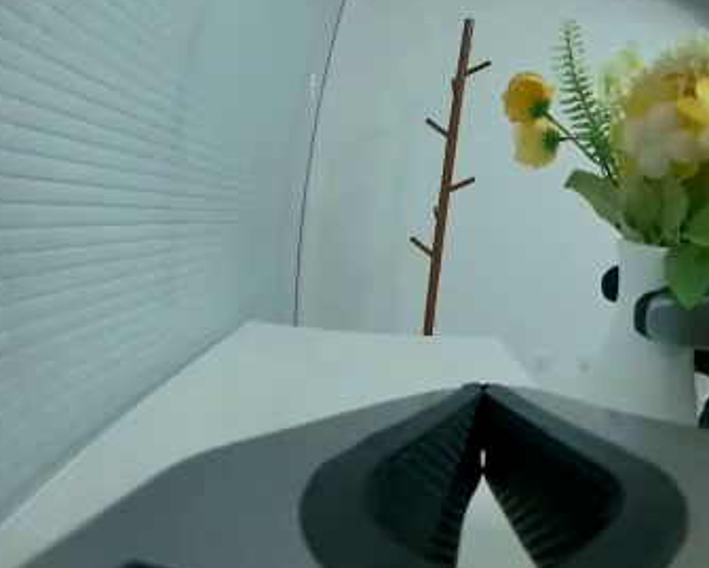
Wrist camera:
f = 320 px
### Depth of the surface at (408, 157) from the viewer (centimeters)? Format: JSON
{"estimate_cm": 140.2}

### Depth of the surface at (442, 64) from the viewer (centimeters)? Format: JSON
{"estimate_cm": 128.2}

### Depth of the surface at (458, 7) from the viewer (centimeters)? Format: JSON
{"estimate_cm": 119.9}

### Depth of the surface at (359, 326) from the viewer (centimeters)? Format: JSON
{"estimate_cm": 160.3}

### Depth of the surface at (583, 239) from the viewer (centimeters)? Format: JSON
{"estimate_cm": 134.4}

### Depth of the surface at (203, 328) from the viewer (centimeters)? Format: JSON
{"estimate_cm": 70.4}

